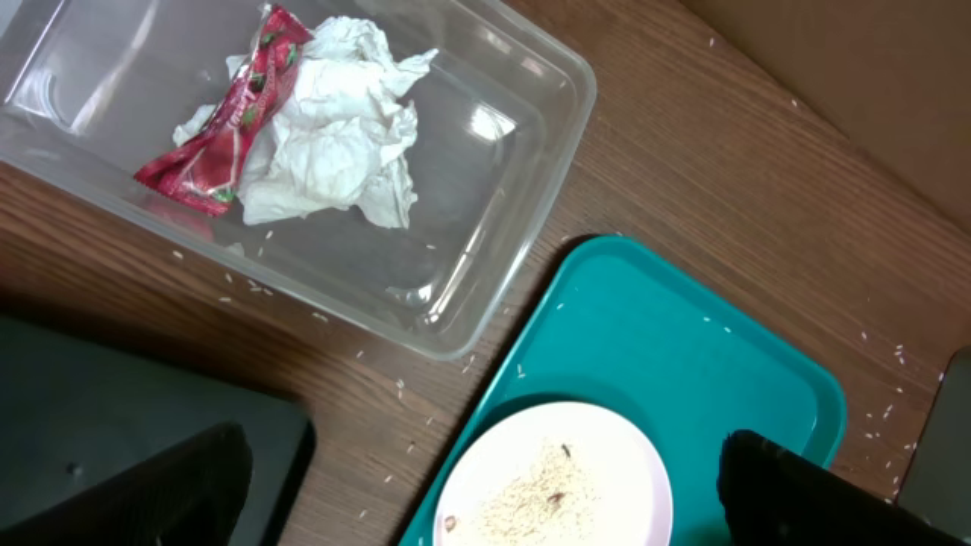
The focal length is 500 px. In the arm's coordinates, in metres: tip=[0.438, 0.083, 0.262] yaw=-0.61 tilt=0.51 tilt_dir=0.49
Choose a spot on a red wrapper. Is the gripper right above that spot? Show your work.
Red wrapper: pixel (193, 175)
Where the gripper would land: (404, 333)
Offset right in the picture ≈ -0.120 m
Offset up in the picture ≈ 0.090 m
Picture right, in the arm's axes = (cos(yaw), sin(yaw)) = (cos(-0.61), sin(-0.61)) = (0.820, -0.573)
Picture up, in the arm's axes = (-sin(yaw), cos(yaw)) = (0.573, 0.820)
Move = offset right × picture right + offset up × picture up = -0.120 × (0.820, -0.573) + 0.090 × (0.573, 0.820) = (-0.047, 0.143) m
New position = tip + move = (0.438, 0.083) + (-0.047, 0.143) = (0.391, 0.226) m
Length of the move = √((-0.047)² + 0.143²) = 0.151 m
Lined up (within 0.02 m)? 0.151 ≥ 0.02, so no
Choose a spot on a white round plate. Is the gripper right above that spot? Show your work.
White round plate: pixel (604, 439)
Where the gripper would land: (404, 333)
Offset right in the picture ≈ 0.161 m
Offset up in the picture ≈ -0.095 m
Picture right, in the arm's axes = (cos(yaw), sin(yaw)) = (cos(-0.61), sin(-0.61)) = (0.820, -0.573)
Picture up, in the arm's axes = (-sin(yaw), cos(yaw)) = (0.573, 0.820)
Move = offset right × picture right + offset up × picture up = 0.161 × (0.820, -0.573) + (-0.095) × (0.573, 0.820) = (0.078, -0.170) m
New position = tip + move = (0.438, 0.083) + (0.078, -0.170) = (0.516, -0.087) m
Length of the move = √(0.078² + (-0.170)²) = 0.187 m
Lined up (within 0.02 m)? 0.187 ≥ 0.02, so no
